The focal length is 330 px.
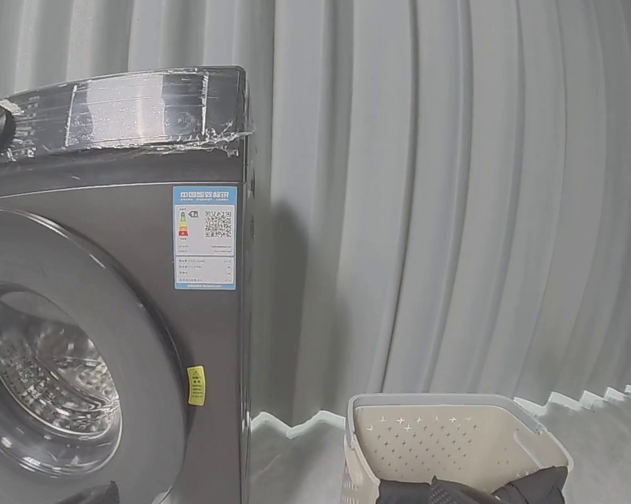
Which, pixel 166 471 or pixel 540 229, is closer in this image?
pixel 166 471

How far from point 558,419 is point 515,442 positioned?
860mm

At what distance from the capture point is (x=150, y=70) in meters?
0.314

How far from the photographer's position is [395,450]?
0.628 m

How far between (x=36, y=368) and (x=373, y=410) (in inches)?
24.72

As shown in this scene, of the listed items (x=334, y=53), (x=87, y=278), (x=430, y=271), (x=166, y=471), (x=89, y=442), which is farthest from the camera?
(x=430, y=271)

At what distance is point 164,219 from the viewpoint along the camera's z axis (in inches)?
12.96

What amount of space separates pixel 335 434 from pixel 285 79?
1.076 meters

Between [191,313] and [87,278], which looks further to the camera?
[191,313]

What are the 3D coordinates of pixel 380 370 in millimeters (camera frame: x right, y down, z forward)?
(210, 360, 987)

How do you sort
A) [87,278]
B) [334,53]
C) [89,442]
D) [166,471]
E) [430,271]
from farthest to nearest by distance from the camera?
[430,271] > [334,53] > [89,442] > [166,471] > [87,278]

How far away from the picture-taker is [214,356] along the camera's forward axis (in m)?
0.358

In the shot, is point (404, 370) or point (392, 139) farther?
point (404, 370)

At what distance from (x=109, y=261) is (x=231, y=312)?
0.494 feet

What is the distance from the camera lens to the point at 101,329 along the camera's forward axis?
0.990ft

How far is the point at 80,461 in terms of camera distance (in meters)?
0.352

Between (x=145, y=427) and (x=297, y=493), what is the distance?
59.0 centimetres

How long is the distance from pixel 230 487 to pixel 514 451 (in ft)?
1.879

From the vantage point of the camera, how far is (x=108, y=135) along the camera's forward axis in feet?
0.991

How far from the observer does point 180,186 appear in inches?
12.89

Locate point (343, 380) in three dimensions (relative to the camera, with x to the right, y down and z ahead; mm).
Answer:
(99, 413, 1026)

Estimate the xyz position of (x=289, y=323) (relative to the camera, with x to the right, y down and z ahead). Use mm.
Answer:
(-72, 203, 928)

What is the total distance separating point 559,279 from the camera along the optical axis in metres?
1.133
